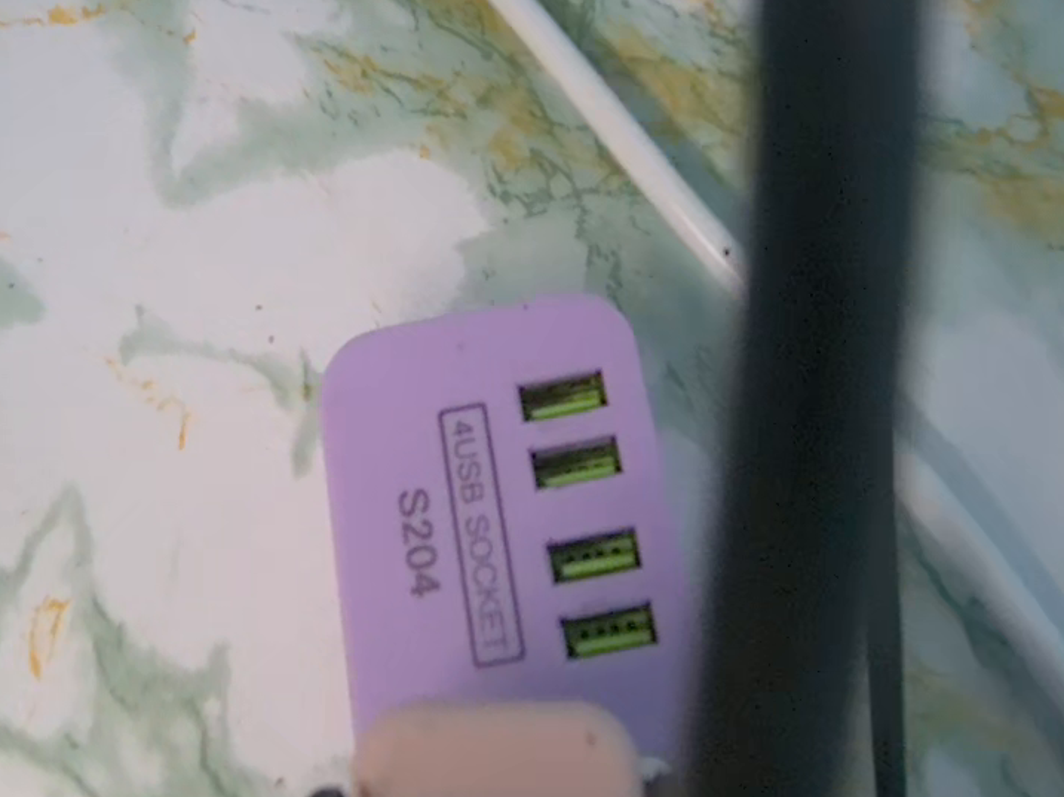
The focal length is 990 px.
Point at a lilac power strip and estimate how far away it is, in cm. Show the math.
Pixel: (506, 549)
Opposite edges: (337, 564), (673, 523)
Span in the image = √((673 − 337)² + (564 − 523)²) = 338 px
Real span ≈ 4.6 cm
Depth = focal length × real span / span in the image = 990 × 4.6 / 338 = 13.5 cm
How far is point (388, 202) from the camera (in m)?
0.195
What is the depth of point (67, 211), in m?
0.199
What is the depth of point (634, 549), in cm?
13.5
